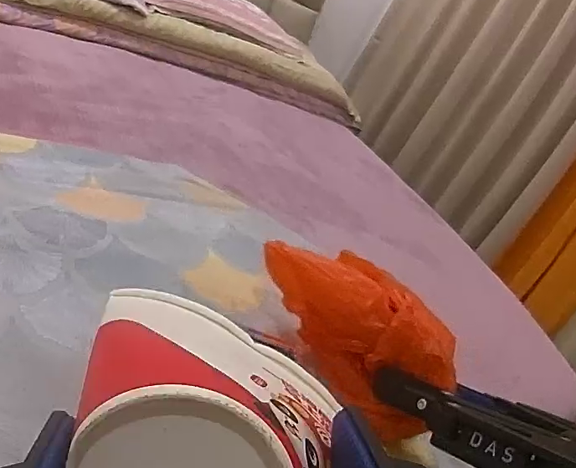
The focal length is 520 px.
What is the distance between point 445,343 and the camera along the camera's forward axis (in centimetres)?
26.9

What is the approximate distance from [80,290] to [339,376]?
0.145 m

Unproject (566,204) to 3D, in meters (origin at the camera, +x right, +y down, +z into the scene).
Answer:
(1.134, -0.145, 1.879)

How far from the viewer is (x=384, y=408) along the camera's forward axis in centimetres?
25.8

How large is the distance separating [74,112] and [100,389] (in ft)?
2.958

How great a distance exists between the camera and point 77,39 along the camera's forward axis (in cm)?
129.6

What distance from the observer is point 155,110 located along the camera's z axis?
1093 millimetres

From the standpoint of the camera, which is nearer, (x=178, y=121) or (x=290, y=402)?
(x=290, y=402)

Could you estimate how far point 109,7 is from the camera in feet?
4.428

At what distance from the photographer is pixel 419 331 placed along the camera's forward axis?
0.868ft

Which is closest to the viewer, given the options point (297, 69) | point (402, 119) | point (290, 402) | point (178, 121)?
point (290, 402)

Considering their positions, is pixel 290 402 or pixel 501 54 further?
pixel 501 54

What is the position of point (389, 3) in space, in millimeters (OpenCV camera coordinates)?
(618, -1329, 2745)

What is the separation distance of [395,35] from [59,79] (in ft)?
6.984

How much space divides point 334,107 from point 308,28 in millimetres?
689

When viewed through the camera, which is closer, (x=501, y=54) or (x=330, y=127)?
(x=330, y=127)

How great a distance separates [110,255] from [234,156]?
32.98 inches

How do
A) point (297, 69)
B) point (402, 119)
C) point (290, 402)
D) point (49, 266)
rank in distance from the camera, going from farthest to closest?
point (402, 119)
point (297, 69)
point (49, 266)
point (290, 402)

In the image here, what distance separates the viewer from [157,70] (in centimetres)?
136.8

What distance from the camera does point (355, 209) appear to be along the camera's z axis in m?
1.217

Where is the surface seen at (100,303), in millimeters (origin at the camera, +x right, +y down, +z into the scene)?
(-93, 34, 243)

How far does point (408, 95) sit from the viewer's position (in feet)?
8.285

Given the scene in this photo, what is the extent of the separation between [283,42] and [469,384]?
1436mm
